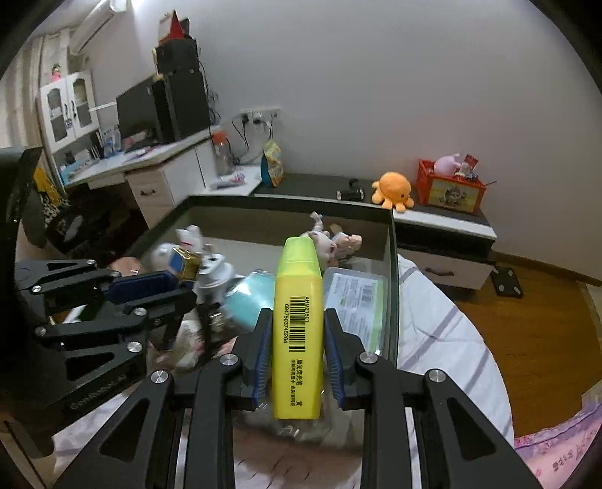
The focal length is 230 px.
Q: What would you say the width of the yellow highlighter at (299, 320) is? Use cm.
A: 2.3 centimeters
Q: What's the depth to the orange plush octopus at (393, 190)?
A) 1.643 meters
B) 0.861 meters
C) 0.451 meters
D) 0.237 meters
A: B)
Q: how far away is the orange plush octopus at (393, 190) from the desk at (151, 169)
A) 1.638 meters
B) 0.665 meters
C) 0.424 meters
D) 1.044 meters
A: D)
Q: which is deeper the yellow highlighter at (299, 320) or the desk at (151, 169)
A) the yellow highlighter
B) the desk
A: B)
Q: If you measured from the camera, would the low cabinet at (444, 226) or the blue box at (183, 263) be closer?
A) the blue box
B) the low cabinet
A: A)
